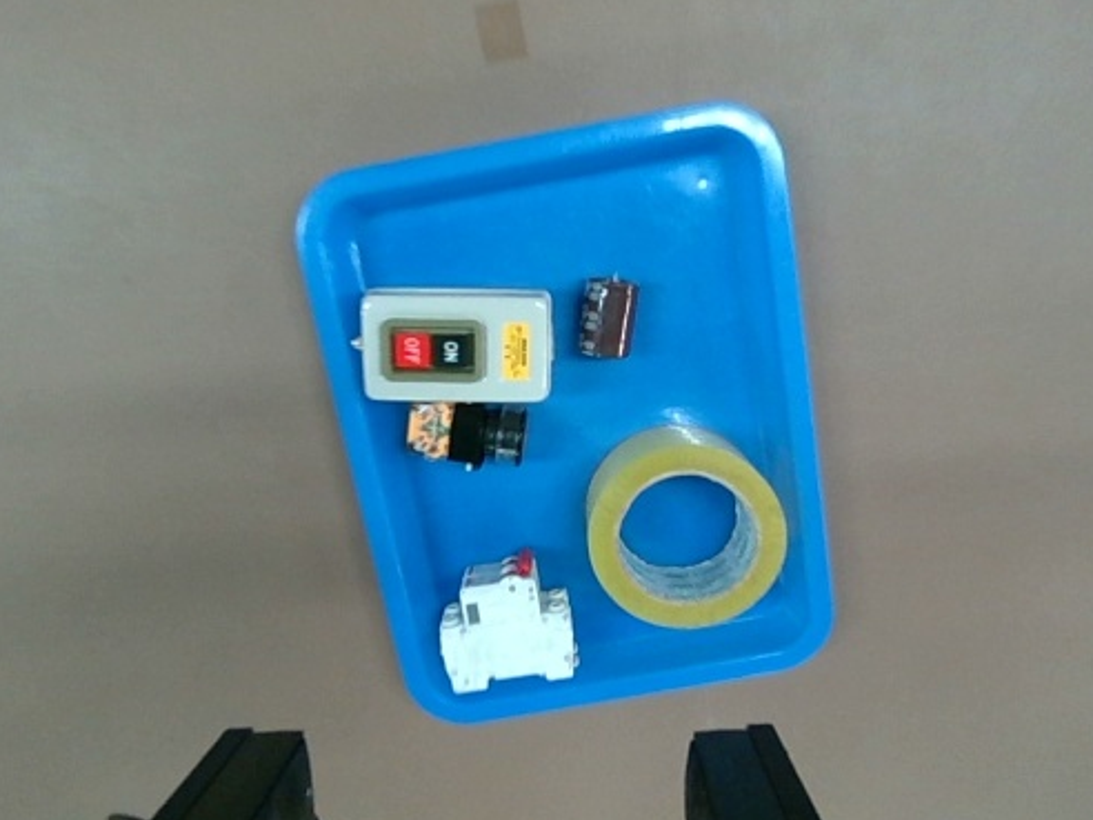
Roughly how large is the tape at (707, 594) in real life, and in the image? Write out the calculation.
True size ≈ 12.0 cm
Opposite edges: (607, 456), (755, 604)
Apparent size = sqrt((755 - 607)^2 + (604 - 456)^2) = 209 px
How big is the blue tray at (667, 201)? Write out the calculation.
True size ≈ 32.8 cm
Opposite edges: (529, 138), (630, 693)
Apparent size = sqrt((630 - 529)^2 + (693 - 138)^2) = 564 px
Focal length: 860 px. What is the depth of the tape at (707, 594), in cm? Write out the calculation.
Depth = focal length * true size / apparent size = 860 * 12.0 / 209 = 49.4 cm
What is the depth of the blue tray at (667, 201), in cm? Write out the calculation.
Depth = focal length * true size / apparent size = 860 * 32.8 / 564 = 50.0 cm
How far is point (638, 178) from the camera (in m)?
0.479
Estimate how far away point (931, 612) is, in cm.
54.9
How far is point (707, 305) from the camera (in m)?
0.499
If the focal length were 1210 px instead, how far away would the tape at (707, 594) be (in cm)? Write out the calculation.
Depth = focal length * true size / apparent size = 1210 * 12.0 / 209 = 69.5 cm
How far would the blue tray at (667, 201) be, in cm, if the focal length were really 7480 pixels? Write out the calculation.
Depth = focal length * true size / apparent size = 7480 * 32.8 / 564 = 435.0 cm
